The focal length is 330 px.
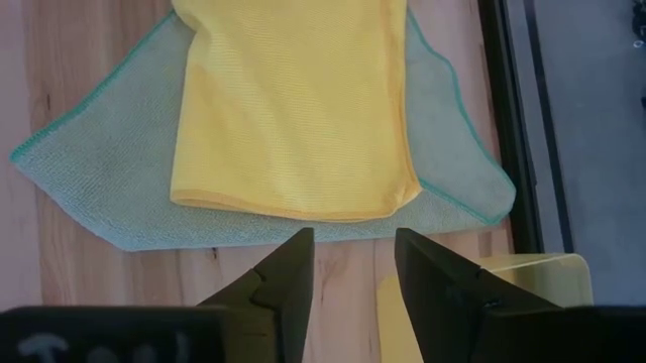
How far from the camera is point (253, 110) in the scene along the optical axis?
223 millimetres

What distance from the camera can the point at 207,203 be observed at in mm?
212

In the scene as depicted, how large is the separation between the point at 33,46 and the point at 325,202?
0.709 ft

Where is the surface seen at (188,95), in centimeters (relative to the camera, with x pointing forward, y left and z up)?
(20.9, 8.8, 5.7)

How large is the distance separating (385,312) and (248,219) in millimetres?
144

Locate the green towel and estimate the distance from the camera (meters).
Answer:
[112, 171], 0.210 meters

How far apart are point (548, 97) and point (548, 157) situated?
0.335 m

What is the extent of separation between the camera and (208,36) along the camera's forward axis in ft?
0.701

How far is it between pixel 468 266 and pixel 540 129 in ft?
6.461

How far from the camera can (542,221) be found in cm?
34.2

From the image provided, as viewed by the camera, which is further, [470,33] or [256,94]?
[470,33]

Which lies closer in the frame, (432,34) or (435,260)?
(435,260)

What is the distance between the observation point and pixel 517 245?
0.344 m

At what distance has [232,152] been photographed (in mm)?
219

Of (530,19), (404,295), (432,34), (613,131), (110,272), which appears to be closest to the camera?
(404,295)

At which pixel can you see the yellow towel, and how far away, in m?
(294, 112), 0.233 m

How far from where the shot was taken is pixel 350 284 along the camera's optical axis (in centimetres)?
27.5

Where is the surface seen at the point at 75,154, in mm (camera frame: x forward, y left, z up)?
(197, 152, 18)

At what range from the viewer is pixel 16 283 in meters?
0.196
